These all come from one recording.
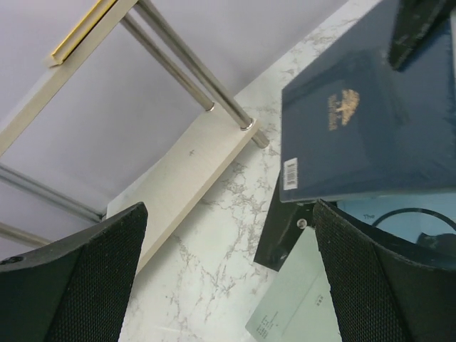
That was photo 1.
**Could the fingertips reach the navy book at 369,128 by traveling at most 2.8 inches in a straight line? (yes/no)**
no

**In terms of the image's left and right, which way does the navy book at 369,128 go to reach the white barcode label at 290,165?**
left

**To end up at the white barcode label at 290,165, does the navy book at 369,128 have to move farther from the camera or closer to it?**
farther

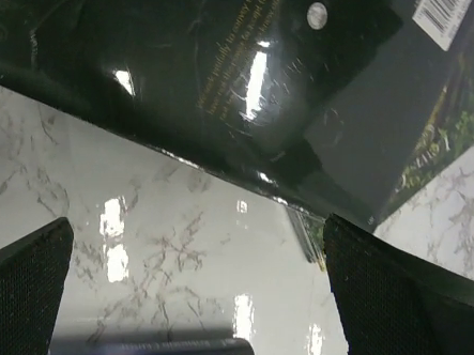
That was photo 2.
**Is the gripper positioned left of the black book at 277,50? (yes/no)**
yes

